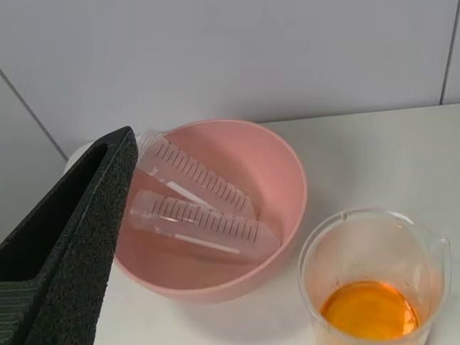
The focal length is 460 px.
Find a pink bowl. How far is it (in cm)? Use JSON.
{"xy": [236, 146], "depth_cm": 38.5}
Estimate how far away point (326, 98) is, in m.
0.450
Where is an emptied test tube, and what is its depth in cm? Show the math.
Location: (185, 221)
Endpoints: (199, 245), (210, 209)
Size in pixels = sqrt((210 - 199)^2 + (245 - 209)^2) = 38 px
Physical size: about 2.9 cm
Distance from the camera = focal length * physical size / size in pixels = 460 * 2.9 / 38 = 35.1 cm
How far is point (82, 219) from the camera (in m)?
0.087
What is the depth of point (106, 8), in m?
0.361
